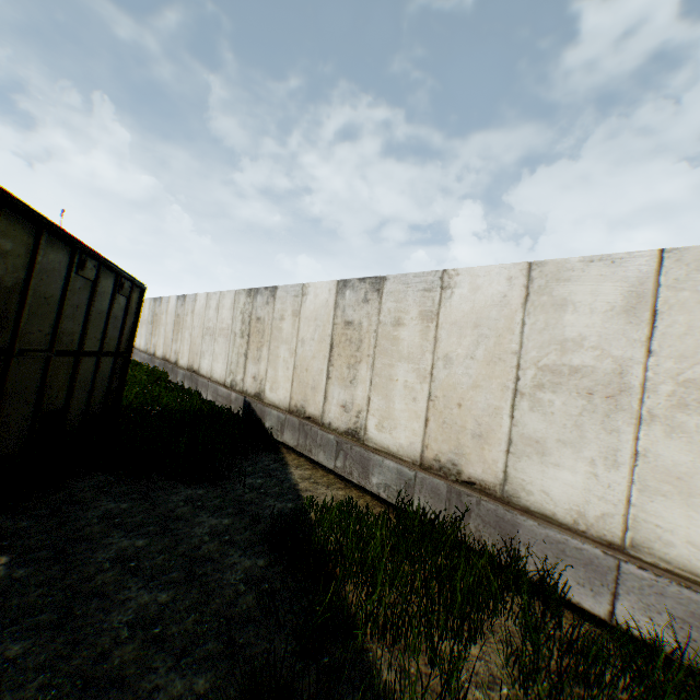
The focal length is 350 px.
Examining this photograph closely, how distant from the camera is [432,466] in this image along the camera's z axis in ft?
16.5

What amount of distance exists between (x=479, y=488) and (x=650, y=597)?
69.0 inches

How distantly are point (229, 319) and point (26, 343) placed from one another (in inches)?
255

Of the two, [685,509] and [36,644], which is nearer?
[36,644]

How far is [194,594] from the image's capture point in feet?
10.9

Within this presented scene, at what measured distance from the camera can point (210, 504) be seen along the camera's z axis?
506cm

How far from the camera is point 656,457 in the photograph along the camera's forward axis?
3258 millimetres

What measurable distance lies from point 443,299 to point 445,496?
2.76 meters

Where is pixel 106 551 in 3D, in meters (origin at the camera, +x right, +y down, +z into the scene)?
(-2.63, 2.18, 3.78)

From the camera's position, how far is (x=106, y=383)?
7.25 meters

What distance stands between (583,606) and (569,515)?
852 mm

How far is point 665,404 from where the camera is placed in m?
3.24

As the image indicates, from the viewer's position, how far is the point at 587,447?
12.0 feet

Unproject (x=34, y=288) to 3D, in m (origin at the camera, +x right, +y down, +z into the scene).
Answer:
(-3.85, -0.75, 4.27)

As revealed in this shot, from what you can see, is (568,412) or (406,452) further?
(406,452)

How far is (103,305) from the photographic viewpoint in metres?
6.38

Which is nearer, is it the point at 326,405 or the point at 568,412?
the point at 568,412

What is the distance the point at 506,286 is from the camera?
444 centimetres

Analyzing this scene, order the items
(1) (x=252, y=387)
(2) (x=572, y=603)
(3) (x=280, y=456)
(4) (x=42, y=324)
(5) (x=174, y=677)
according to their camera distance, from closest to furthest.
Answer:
1. (5) (x=174, y=677)
2. (2) (x=572, y=603)
3. (4) (x=42, y=324)
4. (3) (x=280, y=456)
5. (1) (x=252, y=387)

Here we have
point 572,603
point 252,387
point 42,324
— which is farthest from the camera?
point 252,387

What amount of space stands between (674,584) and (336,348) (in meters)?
5.33

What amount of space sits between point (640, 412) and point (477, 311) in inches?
81.1

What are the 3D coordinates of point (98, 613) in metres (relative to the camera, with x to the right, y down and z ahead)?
(-2.14, 2.25, 2.99)
